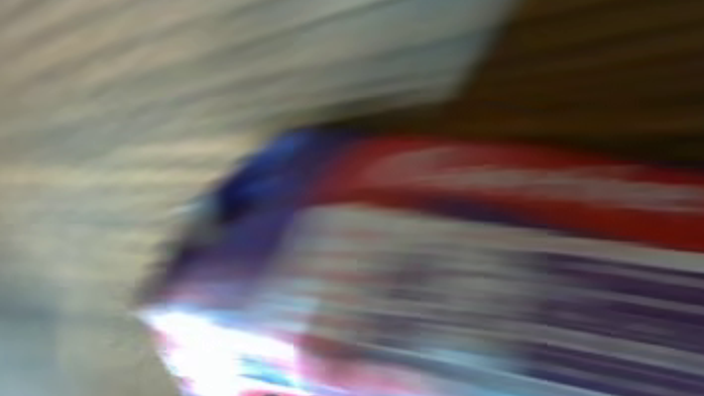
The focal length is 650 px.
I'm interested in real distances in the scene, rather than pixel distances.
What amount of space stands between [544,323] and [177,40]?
9.4 centimetres

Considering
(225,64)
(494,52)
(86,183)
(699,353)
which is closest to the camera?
(699,353)

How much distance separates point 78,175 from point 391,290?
11.7 centimetres

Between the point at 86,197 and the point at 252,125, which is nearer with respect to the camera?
the point at 252,125

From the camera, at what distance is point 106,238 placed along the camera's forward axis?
204 millimetres

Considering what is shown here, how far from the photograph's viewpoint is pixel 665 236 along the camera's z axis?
0.097 metres

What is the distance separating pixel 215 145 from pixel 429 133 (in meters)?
0.055

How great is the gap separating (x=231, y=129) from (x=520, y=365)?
0.085 m

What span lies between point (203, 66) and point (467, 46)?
5.9cm

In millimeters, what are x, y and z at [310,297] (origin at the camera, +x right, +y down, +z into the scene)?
(-8, 19, 119)

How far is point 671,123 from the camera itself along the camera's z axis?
0.114 m

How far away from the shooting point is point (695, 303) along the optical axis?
9.2 centimetres

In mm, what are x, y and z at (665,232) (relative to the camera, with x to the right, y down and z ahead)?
(45, 5, 97)

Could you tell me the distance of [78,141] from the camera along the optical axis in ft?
0.573

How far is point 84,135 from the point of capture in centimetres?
17.3

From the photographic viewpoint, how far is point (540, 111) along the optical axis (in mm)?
121

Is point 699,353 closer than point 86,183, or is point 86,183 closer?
point 699,353

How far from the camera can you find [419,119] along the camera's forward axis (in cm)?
13.1

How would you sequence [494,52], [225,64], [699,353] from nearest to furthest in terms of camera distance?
[699,353]
[494,52]
[225,64]

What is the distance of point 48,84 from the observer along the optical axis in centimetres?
16.3

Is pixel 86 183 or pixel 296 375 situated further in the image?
pixel 86 183

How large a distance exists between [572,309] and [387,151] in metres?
0.047

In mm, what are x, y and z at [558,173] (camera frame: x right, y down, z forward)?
(34, -4, 111)
